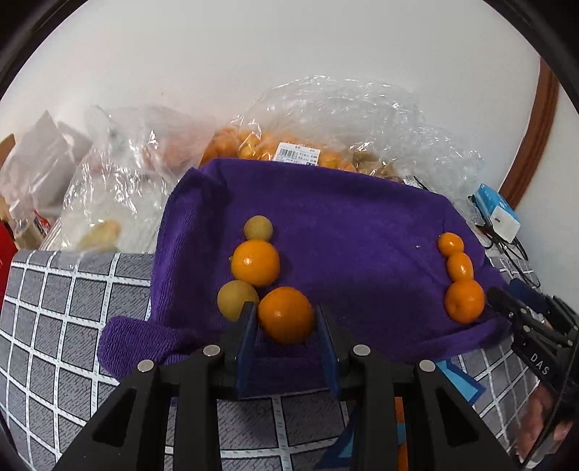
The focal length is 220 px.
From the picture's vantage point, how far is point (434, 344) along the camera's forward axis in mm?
110

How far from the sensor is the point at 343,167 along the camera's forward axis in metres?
0.286

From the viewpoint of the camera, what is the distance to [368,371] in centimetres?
6.4

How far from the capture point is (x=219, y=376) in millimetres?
67

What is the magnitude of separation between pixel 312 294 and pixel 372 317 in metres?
0.051

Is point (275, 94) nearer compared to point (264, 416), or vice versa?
point (264, 416)

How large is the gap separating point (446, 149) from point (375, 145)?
0.473ft

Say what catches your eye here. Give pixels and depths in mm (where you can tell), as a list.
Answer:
- greenish fruit [237, 300]
- orange [286, 314]: 104 mm
- purple towel [347, 225]: 226 mm

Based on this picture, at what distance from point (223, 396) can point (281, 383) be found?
4.1 cm

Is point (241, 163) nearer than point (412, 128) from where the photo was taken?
Yes

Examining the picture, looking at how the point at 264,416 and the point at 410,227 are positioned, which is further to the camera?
the point at 410,227

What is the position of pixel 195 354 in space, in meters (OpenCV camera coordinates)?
(-0.034, 0.039, 0.072)

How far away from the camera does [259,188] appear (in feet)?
0.748

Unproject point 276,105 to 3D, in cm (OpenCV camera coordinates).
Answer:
(-1.3, -20.7, 26.6)

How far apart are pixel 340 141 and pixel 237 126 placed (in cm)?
15.5

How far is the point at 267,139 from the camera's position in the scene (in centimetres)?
28.1

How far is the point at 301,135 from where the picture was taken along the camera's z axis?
291mm

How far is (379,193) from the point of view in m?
0.254
